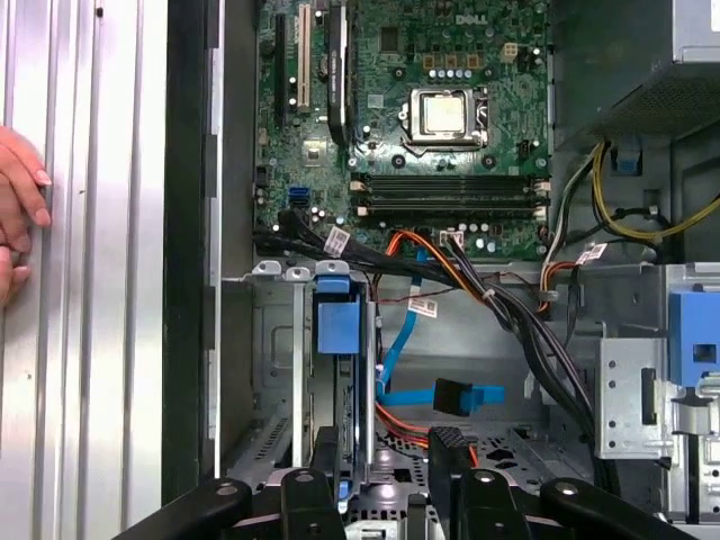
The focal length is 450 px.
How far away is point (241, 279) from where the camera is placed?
23.7 centimetres

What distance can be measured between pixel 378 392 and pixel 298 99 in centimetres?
23.9

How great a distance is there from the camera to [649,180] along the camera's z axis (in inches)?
14.88

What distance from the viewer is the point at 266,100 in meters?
0.376

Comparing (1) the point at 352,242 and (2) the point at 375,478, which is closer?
(2) the point at 375,478

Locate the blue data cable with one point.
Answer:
[405,397]

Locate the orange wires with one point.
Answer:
(432, 248)

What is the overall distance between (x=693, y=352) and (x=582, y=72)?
22.4 centimetres

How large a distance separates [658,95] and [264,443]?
1.107ft

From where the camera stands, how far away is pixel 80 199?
399 millimetres

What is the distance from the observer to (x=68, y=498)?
1.292 feet

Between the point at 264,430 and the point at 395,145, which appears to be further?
the point at 395,145

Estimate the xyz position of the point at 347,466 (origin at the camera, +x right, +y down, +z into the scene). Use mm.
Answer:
(-6, 101, 237)

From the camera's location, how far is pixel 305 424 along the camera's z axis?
23.6cm

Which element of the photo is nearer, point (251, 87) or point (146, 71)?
point (251, 87)

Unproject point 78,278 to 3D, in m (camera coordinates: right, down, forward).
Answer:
(-0.252, 0.002, 0.397)

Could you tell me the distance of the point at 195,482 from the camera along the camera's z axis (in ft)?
0.705

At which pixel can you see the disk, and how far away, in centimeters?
(341, 338), 23.2 centimeters

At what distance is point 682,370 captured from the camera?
0.214 meters

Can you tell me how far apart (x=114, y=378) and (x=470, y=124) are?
0.381 metres
